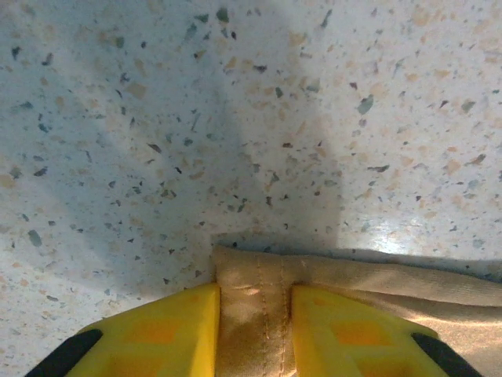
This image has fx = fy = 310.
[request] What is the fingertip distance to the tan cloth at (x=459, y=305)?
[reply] I'd put it at 6.2 centimetres.
